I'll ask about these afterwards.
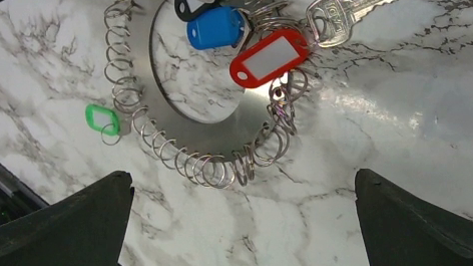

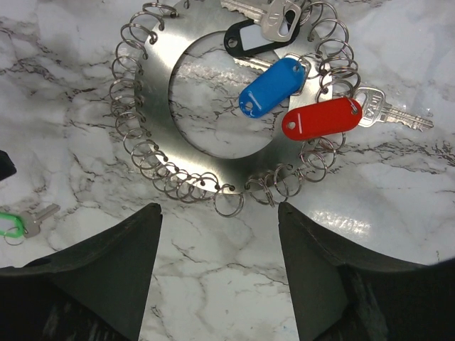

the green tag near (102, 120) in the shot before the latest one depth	34 cm
